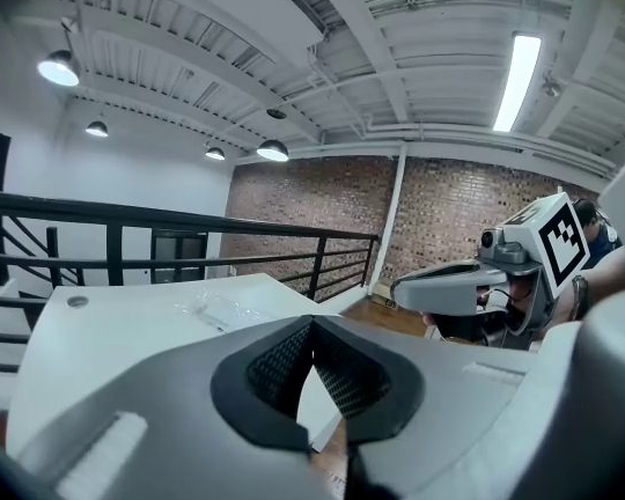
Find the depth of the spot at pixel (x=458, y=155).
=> 201 cm.
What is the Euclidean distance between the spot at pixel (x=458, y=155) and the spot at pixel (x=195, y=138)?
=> 691 cm.
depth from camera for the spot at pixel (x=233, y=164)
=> 578 cm.
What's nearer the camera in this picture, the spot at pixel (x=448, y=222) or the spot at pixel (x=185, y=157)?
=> The spot at pixel (x=448, y=222).
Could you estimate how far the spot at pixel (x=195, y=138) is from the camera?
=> 436 cm.
